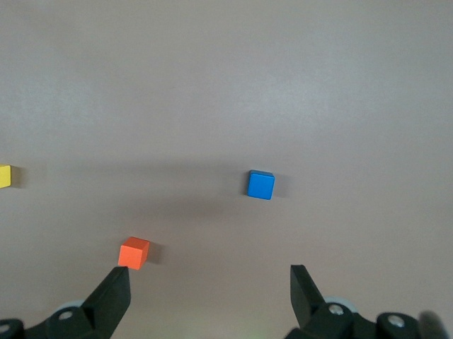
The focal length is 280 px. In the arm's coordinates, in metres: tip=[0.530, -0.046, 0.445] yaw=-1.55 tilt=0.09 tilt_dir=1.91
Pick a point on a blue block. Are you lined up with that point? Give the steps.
Blue block: pixel (262, 181)
Spot straight below the gripper: (239, 168)
Offset right in the image ≈ 0.049 m
Offset up in the image ≈ -0.021 m
Image right, in the arm's axes = (cos(yaw), sin(yaw)) = (cos(-1.55), sin(-1.55)) = (0.021, -1.000)
Image up, in the arm's axes = (-sin(yaw), cos(yaw)) = (1.000, 0.021)
Move = offset right * image right + offset up * image up = 0.049 * (0.021, -1.000) + (-0.021) * (1.000, 0.021) = (-0.020, -0.049) m
New position = tip + move = (0.530, -0.046) + (-0.020, -0.049) = (0.510, -0.095) m
Distance to move = sqrt((-0.020)^2 + (-0.049)^2) = 0.053 m
Lined up (within 0.02 m)? 0.053 >= 0.02, so no
